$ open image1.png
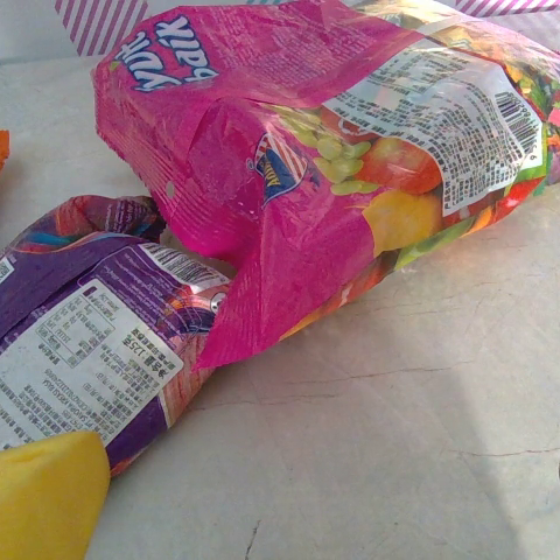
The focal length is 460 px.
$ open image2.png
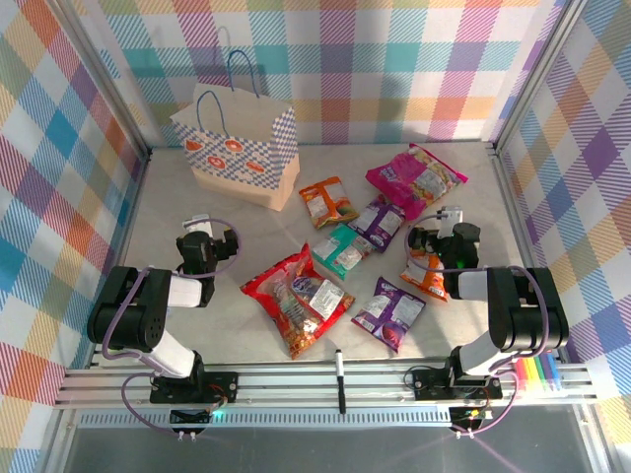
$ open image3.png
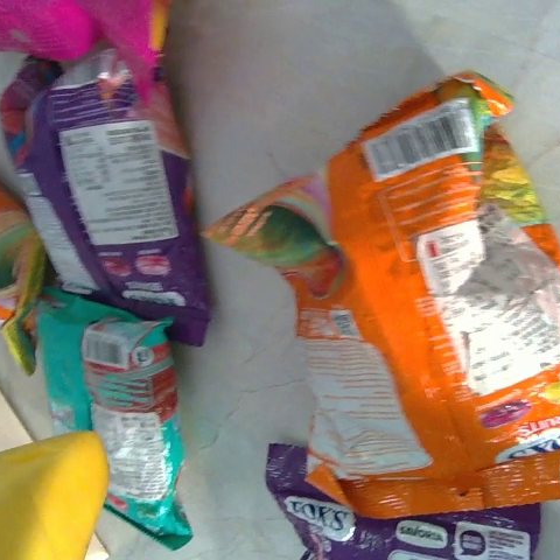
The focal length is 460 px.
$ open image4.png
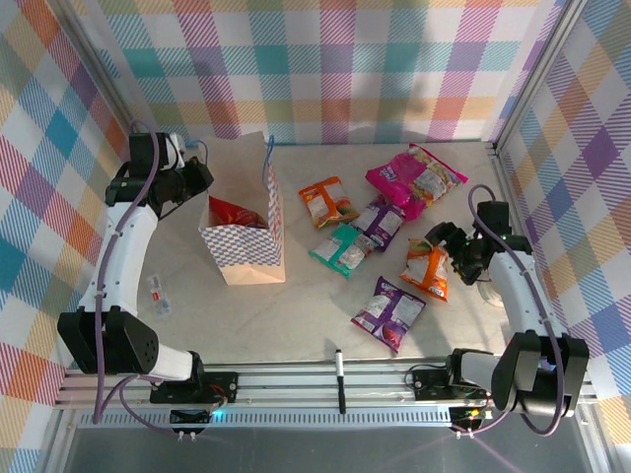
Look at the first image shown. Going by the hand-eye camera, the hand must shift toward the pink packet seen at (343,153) up.
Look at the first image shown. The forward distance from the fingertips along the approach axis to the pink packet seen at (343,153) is 12 cm.
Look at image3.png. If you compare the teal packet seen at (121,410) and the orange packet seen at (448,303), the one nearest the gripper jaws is the orange packet.
